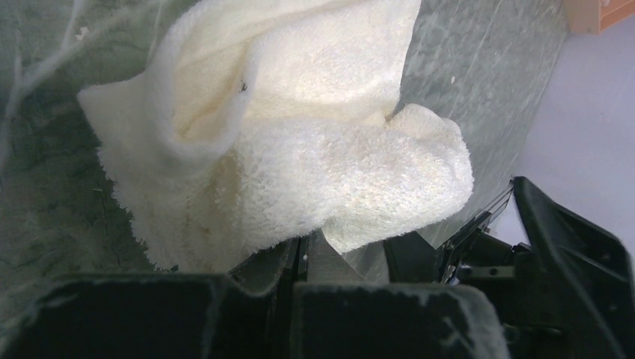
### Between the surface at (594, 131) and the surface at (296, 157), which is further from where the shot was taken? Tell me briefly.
The surface at (594, 131), by depth.

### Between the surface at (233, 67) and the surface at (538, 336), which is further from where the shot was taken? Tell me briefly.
The surface at (538, 336), by depth.

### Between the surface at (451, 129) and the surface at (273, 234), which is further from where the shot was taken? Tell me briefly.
The surface at (451, 129), by depth.

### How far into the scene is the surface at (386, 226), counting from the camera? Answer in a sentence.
The surface at (386, 226) sits about 0.144 metres away.

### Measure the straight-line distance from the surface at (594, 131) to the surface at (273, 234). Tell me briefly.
Close to 0.765 metres.

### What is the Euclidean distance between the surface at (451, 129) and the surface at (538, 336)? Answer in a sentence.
It's about 0.136 metres.

